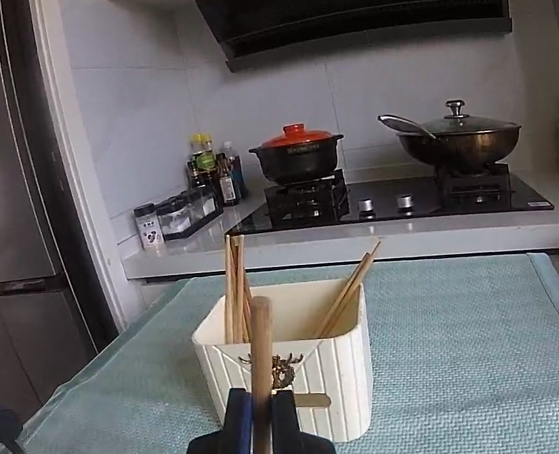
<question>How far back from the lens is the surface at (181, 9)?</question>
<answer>about 51.7 inches</answer>
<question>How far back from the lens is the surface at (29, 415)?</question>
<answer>about 52.3 inches</answer>
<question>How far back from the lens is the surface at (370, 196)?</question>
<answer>about 42.2 inches</answer>
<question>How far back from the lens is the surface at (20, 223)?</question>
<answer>about 38.6 inches</answer>
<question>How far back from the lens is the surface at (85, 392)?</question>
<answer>about 20.6 inches</answer>
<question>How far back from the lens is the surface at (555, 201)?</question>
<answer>about 31.0 inches</answer>
